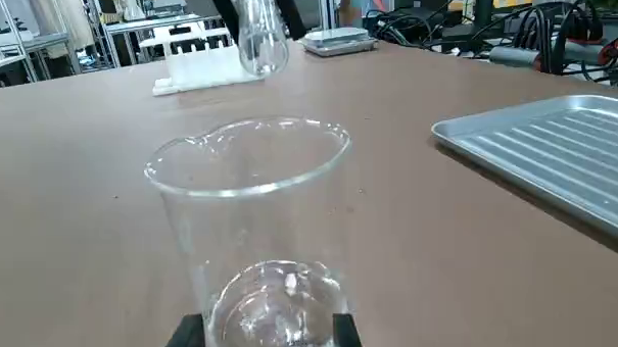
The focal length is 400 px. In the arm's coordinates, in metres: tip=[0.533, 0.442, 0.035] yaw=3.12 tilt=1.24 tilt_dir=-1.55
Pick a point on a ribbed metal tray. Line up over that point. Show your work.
Ribbed metal tray: at (553, 146)
Going straight down, the gripper lands at: (272, 338)
Gap right in the picture ≈ 0.232 m
Gap up in the picture ≈ 0.205 m
Picture right, in the arm's axes = (cos(yaw), sin(yaw)) = (cos(3.12), sin(3.12)) = (-1.000, 0.022)
Picture up, in the arm's axes = (-sin(yaw), cos(yaw)) = (-0.022, -1.000)
Move = gap right · picture right + gap up · picture up = 0.232 · (-1.000, 0.022) + 0.205 · (-0.022, -1.000) = (-0.237, -0.200) m
Target = tip + move = (0.533, 0.442) + (-0.237, -0.200) = (0.296, 0.242) m
Distance to move = √((-0.237)² + (-0.200)²) = 0.310 m
Lined up to begin with (within 0.02 m)? 0.310 ≥ 0.02, so no
